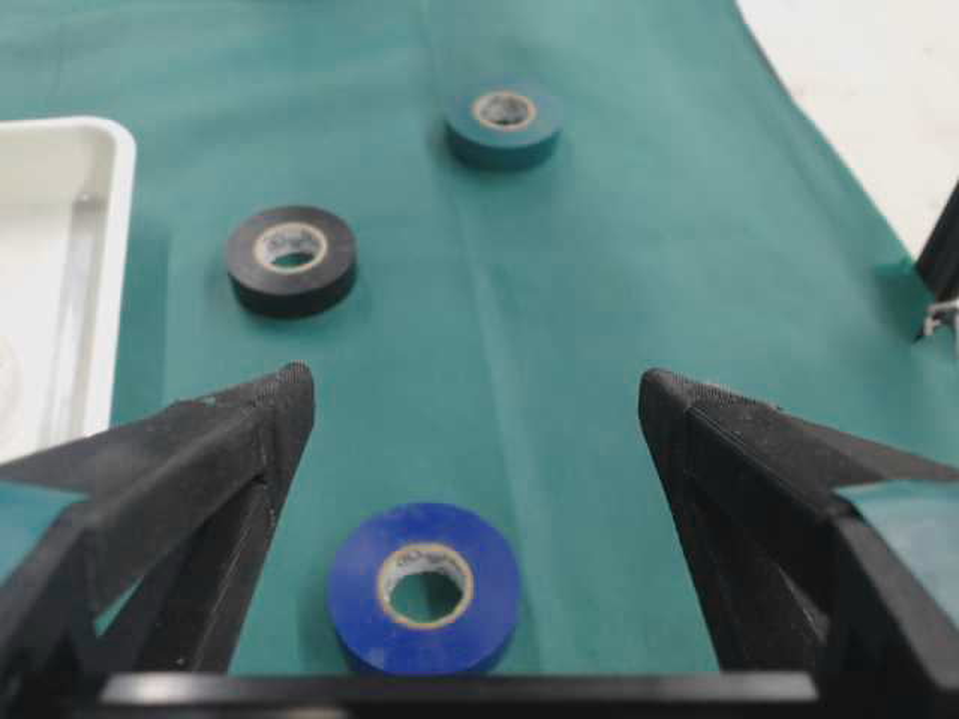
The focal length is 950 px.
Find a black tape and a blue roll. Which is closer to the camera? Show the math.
Black tape: pixel (291, 255), depth ~ 51.5 cm
Blue roll: pixel (417, 538), depth ~ 38.4 cm
Depths: 38.4 < 51.5
Answer: blue roll
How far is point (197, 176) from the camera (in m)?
0.556
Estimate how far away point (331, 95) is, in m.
0.614
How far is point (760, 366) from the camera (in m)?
0.475
